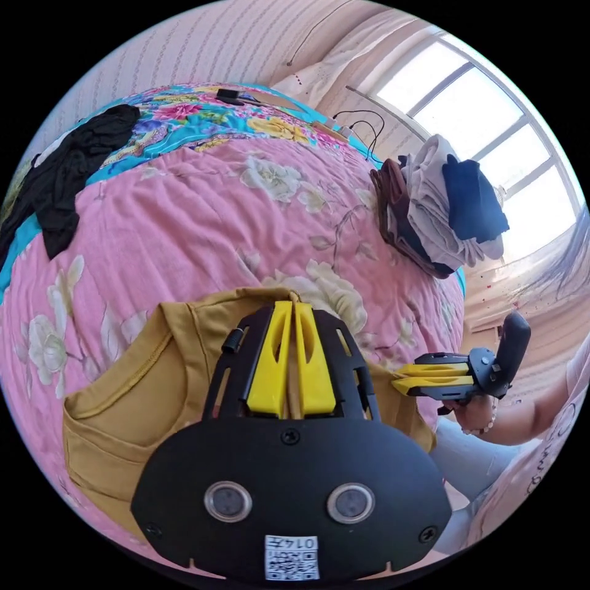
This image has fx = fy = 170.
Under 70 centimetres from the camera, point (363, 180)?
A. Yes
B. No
A

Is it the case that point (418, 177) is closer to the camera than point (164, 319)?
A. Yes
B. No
B

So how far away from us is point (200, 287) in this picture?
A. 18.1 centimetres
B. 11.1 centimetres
A

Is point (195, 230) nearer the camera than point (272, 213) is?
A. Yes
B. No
A

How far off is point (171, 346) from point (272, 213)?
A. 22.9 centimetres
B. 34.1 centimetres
A

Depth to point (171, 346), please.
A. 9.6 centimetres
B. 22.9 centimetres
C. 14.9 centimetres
C

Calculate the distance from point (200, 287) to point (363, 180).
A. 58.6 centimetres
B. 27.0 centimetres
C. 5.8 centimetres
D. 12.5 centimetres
A

